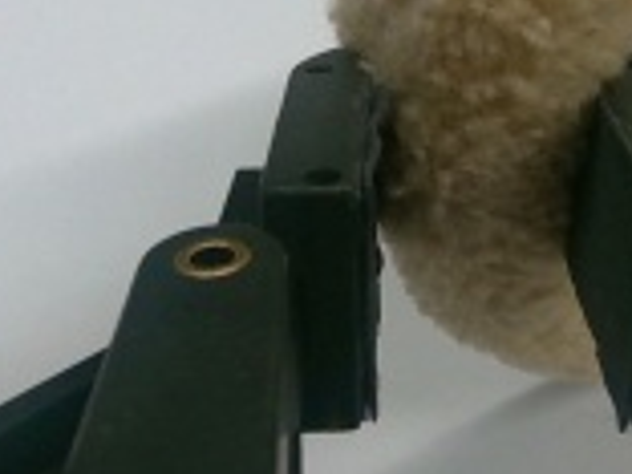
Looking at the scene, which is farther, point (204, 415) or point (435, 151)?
point (435, 151)

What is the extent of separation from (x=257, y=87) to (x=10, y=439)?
151mm

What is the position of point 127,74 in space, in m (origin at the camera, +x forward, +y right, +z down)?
(0.214, -0.044, -0.039)

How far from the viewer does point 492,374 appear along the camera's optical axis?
177mm

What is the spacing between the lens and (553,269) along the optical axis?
10.8 centimetres

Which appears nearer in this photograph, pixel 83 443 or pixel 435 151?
pixel 83 443

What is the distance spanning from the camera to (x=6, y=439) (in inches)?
2.80

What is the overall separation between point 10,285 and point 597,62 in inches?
5.29

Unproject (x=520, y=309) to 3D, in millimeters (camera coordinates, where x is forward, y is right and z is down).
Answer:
(114, 27, 9)

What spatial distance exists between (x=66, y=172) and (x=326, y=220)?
13.0 centimetres

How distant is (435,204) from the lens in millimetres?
103

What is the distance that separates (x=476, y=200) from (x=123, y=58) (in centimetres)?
13.8

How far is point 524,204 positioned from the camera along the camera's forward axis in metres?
0.10

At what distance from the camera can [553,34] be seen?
0.09 metres

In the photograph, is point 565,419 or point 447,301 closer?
point 447,301

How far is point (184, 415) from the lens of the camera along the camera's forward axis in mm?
63

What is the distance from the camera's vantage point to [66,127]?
206mm

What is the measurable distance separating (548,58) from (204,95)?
0.13 meters

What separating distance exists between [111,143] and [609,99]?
13.6 cm

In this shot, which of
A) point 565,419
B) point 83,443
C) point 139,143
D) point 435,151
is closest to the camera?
point 83,443

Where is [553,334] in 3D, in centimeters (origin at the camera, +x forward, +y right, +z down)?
(12.1, 3.3, 1.3)

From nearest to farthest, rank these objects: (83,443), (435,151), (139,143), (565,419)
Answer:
(83,443)
(435,151)
(565,419)
(139,143)

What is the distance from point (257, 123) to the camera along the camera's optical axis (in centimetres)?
20.7
